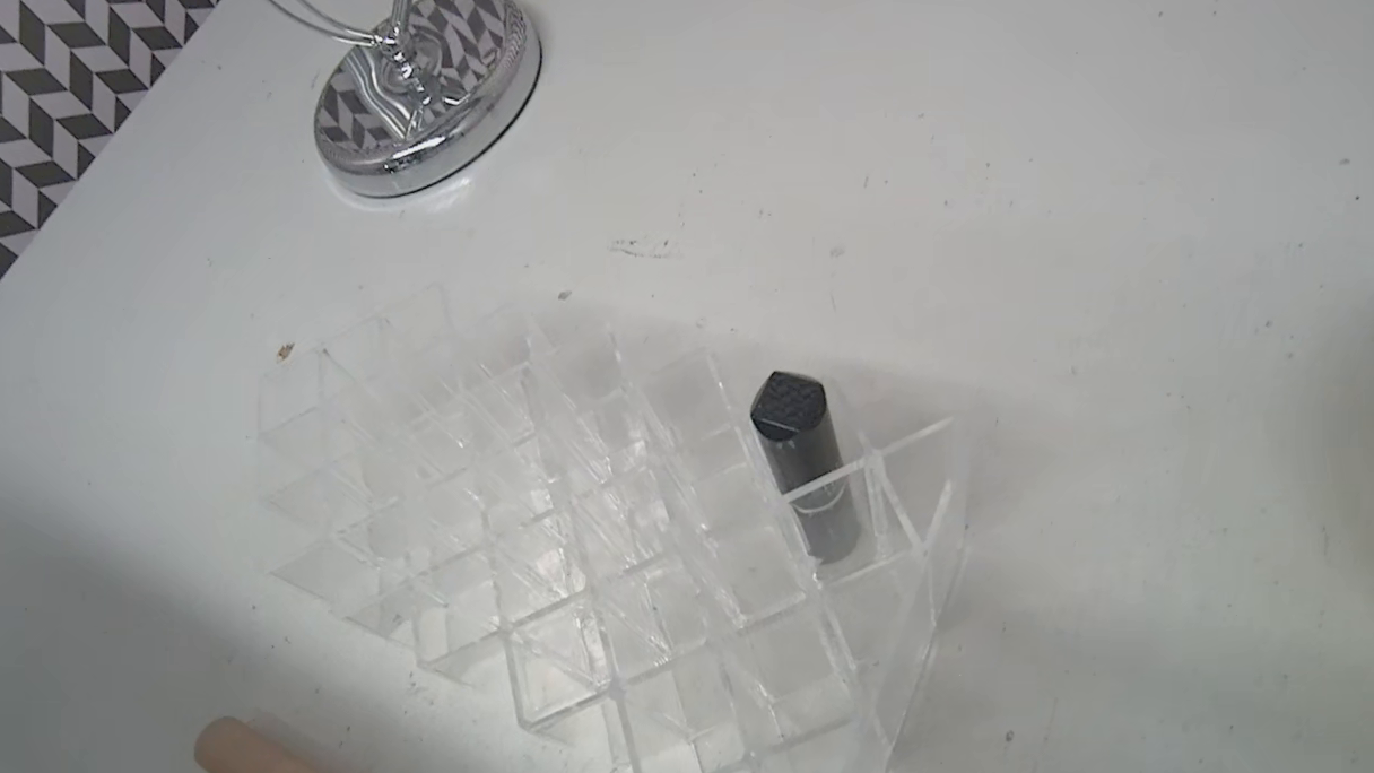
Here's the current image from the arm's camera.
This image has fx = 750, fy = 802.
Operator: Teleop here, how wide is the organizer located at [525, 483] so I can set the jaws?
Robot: Around 15.0 centimeters across.
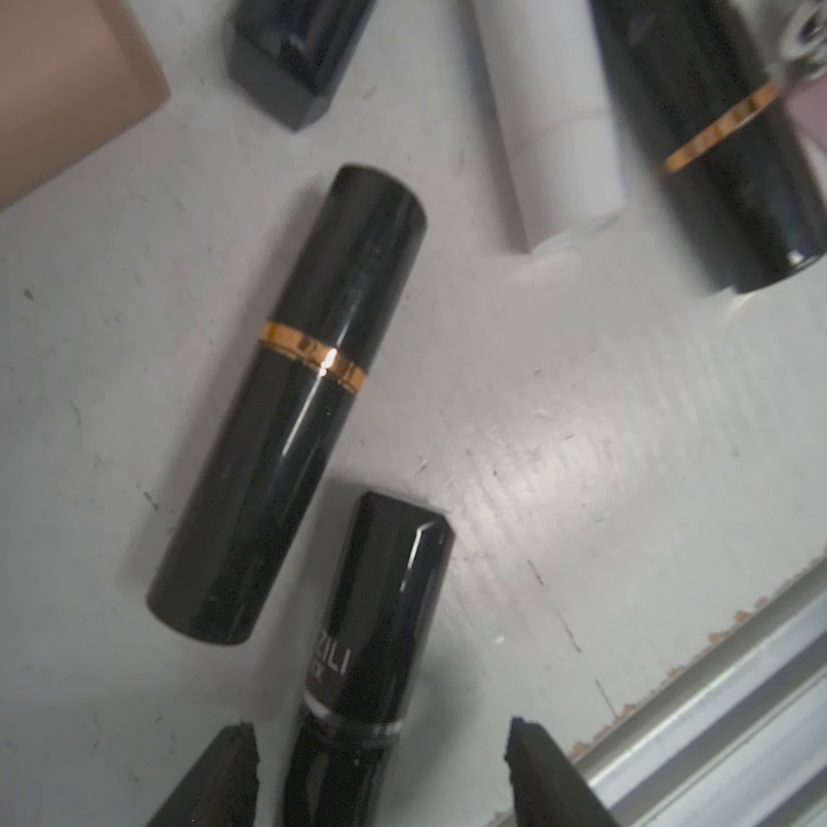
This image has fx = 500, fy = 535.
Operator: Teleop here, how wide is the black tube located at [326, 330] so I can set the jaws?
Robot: Around 1.9 centimeters across.
